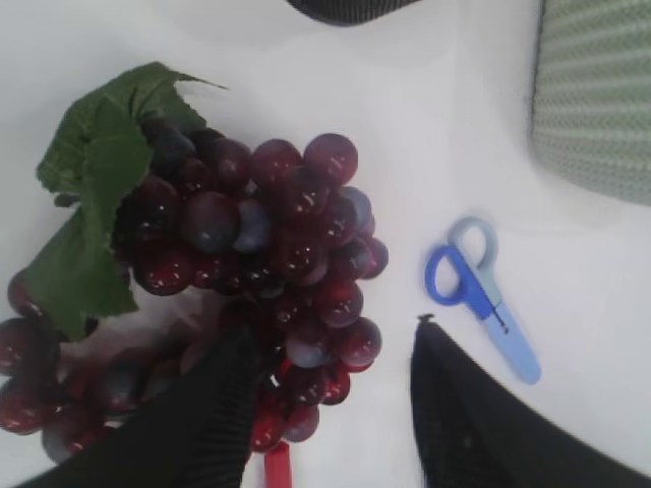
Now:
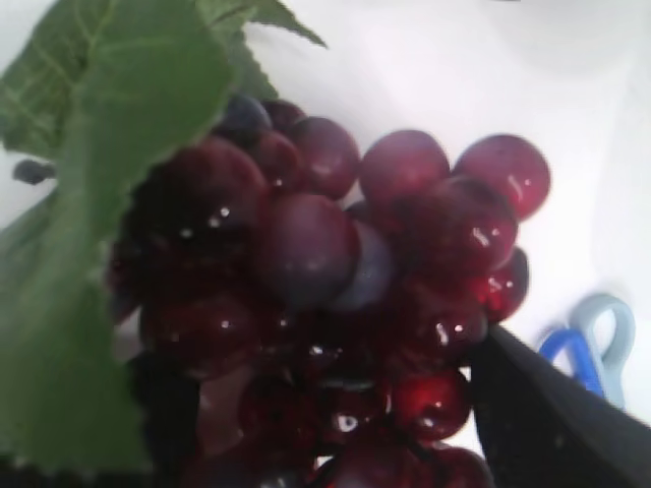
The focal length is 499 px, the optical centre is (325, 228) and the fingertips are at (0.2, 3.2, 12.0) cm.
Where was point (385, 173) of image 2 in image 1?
[260, 168]
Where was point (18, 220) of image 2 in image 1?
[64, 226]
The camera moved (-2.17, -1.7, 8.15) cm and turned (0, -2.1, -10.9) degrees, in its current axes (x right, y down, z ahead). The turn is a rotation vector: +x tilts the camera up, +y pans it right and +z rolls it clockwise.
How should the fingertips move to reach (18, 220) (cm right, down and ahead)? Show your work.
Match in image 1: (64, 226)
Lens distortion: small
Without the rotation = (64, 226) rotated by (0, 2.1, 10.9) degrees = (92, 179)
Disparity in x = 92 - 18 = 74 px
Pixels from centre = 92 - 325 = -233 px
Depth = (focal length * move right - pixels from centre * move ahead) / disparity = (499 * (-2.17) - (-233) * 8.15) / 74 = (-1082.83 - (-1898.95)) / 74 = 816.12 / 74 = 11.0 cm
Right of the camera = (x - centre x) * depth / focal length = (18 - 325) * 11.0 / 499 = -6.8 cm
Down from the camera = (y - centre y) * depth / focal length = (220 - 228) * 11.0 / 499 = -0.2 cm
Offset = (right, down, depth) - fingertips = (-6.8, -0.2, 11.0) - (0.2, 3.2, 12.0) = (-7.0, -3.4, -1.0) cm
Between the fingers? no
